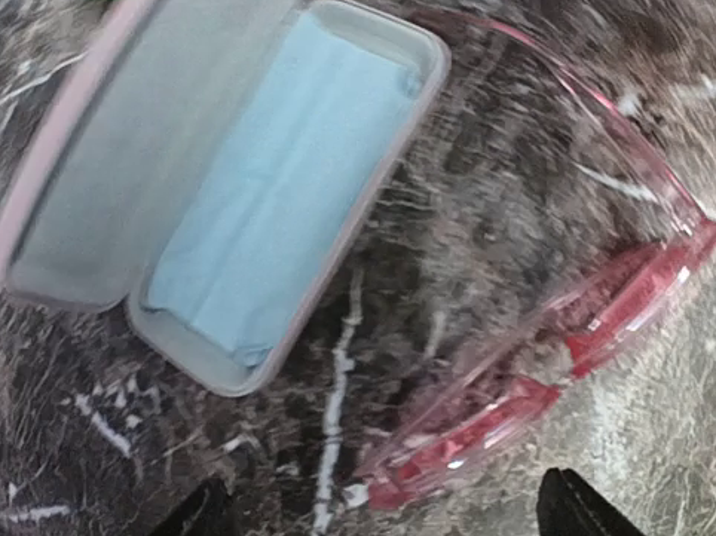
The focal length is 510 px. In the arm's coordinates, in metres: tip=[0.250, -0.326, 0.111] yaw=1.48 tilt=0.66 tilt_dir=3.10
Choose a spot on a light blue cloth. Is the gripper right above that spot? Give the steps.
Light blue cloth: at (245, 253)
Spot straight below the gripper: (400, 435)
Offset right in the image: about -0.060 m
Offset up in the image: about 0.072 m
Image right, in the arm's axes = (cos(yaw), sin(yaw)) = (cos(1.48), sin(1.48)) = (0.091, 0.996)
Image up, in the arm's axes = (-sin(yaw), cos(yaw)) = (-0.996, 0.091)
Move = offset right * image right + offset up * image up = -0.060 * (0.091, 0.996) + 0.072 * (-0.996, 0.091) = (-0.077, -0.053) m
Target = tip + move = (0.250, -0.326) + (-0.077, -0.053) = (0.173, -0.379) m
Distance to move = sqrt((-0.077)^2 + (-0.053)^2) = 0.093 m
Lined up (within 0.02 m)? 0.093 >= 0.02, so no
